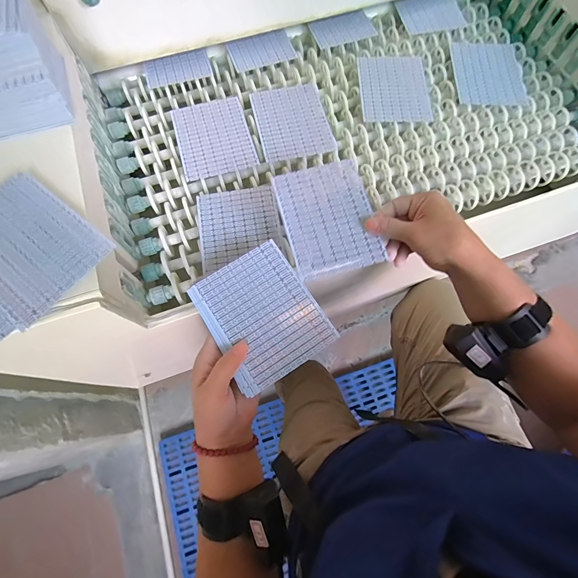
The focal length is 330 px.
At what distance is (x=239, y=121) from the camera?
473 millimetres

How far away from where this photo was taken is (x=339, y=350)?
1.309 m

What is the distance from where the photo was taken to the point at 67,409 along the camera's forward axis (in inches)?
32.60

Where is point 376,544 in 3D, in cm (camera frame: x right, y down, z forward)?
(6.3, 18.4, 23.6)

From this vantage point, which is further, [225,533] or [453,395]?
[453,395]

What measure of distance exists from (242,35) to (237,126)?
177 millimetres

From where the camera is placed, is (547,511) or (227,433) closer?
(547,511)

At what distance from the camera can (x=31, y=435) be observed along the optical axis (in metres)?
0.682

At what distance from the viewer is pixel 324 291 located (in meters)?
1.361

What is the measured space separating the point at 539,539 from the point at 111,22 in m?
0.698

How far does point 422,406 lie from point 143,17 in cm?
71.5

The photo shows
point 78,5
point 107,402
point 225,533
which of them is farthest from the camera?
point 107,402

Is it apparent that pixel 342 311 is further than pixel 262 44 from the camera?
Yes

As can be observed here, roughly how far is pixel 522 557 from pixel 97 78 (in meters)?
0.736

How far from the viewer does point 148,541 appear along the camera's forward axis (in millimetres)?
1105

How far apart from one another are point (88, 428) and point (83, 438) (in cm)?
4.3

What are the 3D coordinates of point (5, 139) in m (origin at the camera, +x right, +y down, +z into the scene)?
(-0.292, -0.154, 0.337)

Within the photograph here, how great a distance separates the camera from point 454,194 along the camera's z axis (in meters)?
0.445

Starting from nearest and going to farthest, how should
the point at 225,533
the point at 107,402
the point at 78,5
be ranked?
the point at 225,533, the point at 78,5, the point at 107,402

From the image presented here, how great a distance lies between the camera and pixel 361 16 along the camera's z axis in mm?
560

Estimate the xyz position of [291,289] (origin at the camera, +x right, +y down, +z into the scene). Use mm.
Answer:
(2, 1, 353)

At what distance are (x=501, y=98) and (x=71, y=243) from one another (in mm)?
605

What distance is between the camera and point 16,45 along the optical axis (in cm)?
28.5
